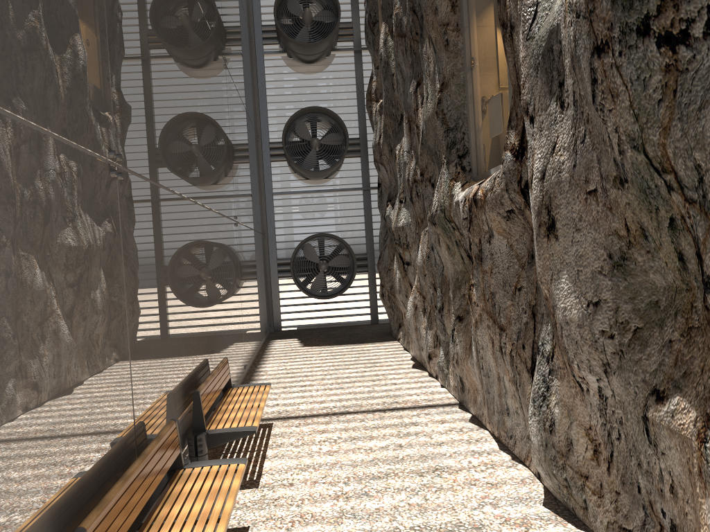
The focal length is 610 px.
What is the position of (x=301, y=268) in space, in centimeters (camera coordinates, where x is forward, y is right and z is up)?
(1586, -137, -6)

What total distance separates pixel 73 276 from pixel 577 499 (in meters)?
3.40

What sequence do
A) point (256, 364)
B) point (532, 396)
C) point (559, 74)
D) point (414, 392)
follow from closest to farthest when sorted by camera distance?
point (559, 74) → point (532, 396) → point (414, 392) → point (256, 364)

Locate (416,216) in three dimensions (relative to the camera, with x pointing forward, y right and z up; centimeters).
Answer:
(979, 98, 79)

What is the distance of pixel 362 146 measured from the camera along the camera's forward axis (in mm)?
16165

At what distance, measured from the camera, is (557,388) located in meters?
4.23

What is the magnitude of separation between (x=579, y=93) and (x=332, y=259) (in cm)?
1195

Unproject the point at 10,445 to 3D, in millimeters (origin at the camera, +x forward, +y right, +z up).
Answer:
(2301, -1291, -673)

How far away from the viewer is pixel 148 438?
4.12m

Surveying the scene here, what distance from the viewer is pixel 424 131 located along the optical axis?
8.20 meters

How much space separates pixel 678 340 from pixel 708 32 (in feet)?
4.79

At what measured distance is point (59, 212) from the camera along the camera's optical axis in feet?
9.50

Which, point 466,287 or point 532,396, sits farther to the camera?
point 466,287

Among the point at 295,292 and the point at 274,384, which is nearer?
the point at 274,384

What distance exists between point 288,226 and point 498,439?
35.9 feet

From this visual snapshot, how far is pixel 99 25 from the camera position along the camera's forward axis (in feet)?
12.0

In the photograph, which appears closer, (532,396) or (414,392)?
(532,396)

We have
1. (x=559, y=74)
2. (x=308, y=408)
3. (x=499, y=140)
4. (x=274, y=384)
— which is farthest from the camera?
(x=274, y=384)

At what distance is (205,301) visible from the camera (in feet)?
21.8

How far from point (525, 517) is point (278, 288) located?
12307 millimetres

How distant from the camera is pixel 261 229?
49.6 feet

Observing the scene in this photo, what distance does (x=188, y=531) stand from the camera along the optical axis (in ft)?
10.9

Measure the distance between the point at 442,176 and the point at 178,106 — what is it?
9.89 ft
